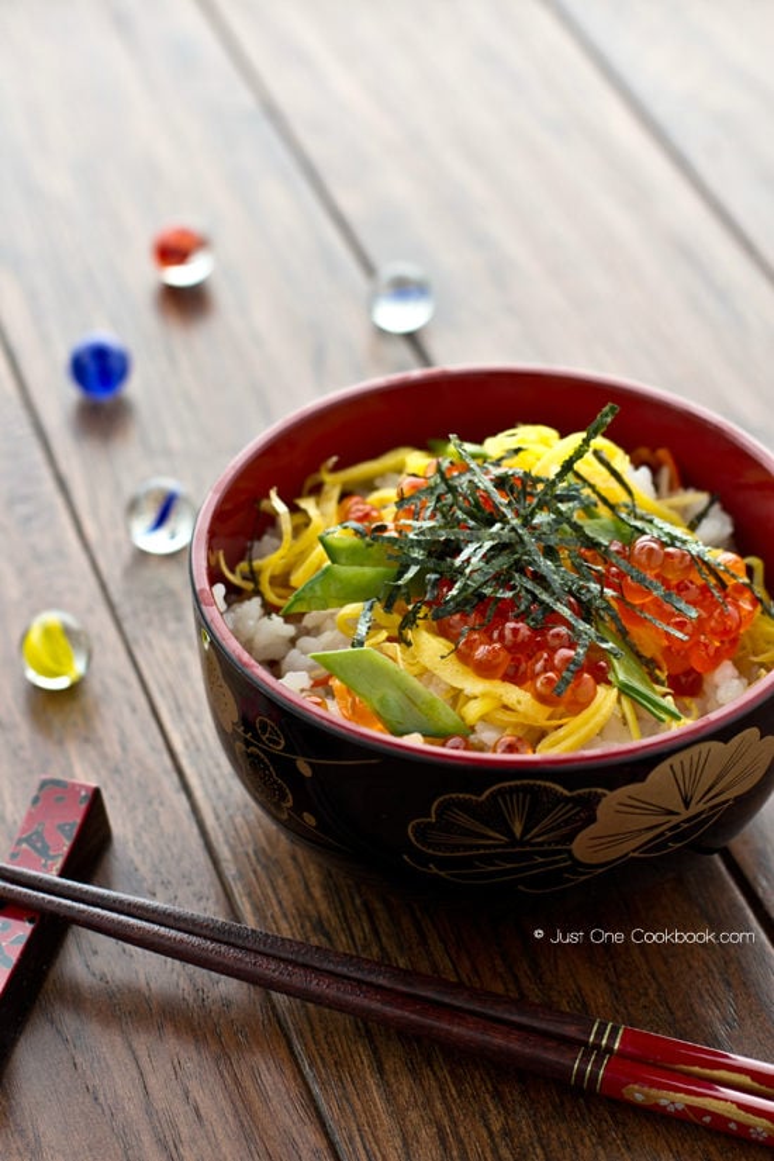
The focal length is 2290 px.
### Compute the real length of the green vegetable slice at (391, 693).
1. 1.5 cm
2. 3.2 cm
2. 3.2 cm

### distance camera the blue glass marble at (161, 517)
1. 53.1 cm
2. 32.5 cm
1. 53.1 cm

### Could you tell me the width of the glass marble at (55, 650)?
1.7 cm.

